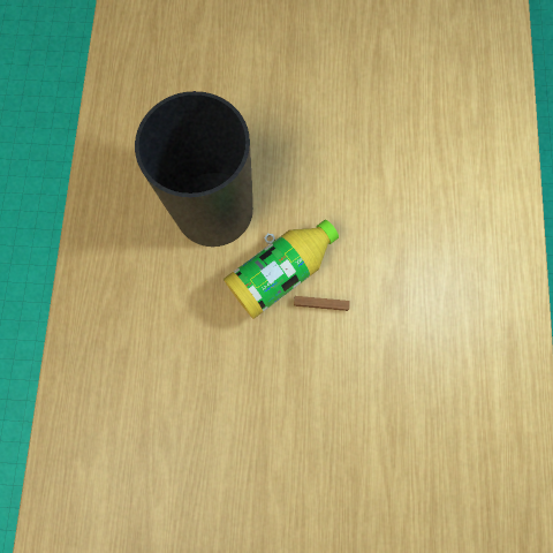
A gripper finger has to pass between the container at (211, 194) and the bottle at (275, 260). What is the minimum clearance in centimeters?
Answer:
4.0
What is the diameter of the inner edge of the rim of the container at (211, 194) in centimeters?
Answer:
10.7
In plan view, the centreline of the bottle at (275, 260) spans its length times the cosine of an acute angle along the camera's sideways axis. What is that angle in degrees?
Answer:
38
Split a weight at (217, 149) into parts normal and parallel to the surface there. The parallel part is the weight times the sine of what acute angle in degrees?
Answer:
89
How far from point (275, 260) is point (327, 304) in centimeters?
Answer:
9.6
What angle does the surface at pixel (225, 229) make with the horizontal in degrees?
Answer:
89
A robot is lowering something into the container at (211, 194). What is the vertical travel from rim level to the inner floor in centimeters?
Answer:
18.2
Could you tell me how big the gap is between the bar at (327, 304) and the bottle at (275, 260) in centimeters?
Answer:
1.1
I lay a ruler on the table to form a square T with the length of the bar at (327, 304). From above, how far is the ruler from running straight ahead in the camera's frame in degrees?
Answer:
5
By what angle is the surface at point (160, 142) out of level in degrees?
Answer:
89
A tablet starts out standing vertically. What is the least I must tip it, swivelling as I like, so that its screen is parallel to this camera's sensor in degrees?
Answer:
78
